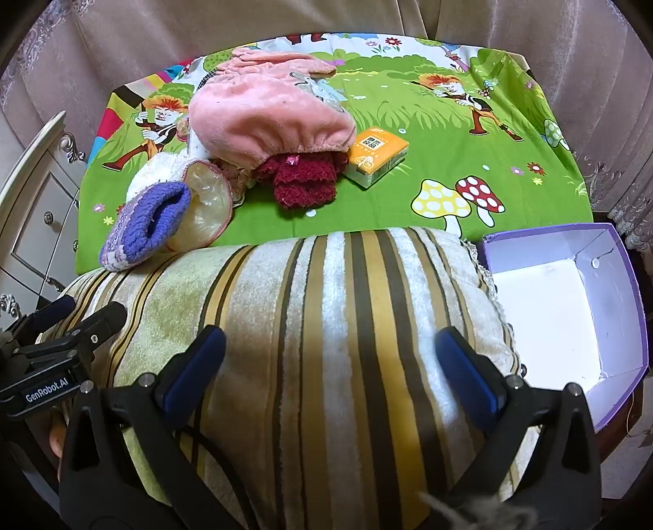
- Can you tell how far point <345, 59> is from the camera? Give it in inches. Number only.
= 18.9
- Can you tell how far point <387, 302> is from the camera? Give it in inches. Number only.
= 4.6
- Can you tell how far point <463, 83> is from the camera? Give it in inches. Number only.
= 15.8
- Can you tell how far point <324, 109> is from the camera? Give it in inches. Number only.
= 7.1
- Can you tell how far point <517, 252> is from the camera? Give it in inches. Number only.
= 7.8
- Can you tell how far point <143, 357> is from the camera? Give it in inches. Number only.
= 3.9
